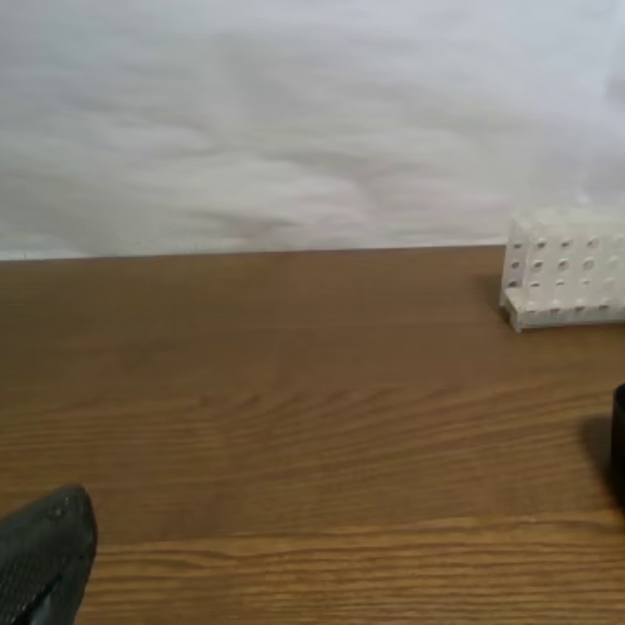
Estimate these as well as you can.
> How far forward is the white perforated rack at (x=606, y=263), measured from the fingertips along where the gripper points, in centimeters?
36.7
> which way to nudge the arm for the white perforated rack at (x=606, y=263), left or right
right
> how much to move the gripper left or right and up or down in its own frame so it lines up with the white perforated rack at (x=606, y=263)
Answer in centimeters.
right by 18.8, then down by 9.2
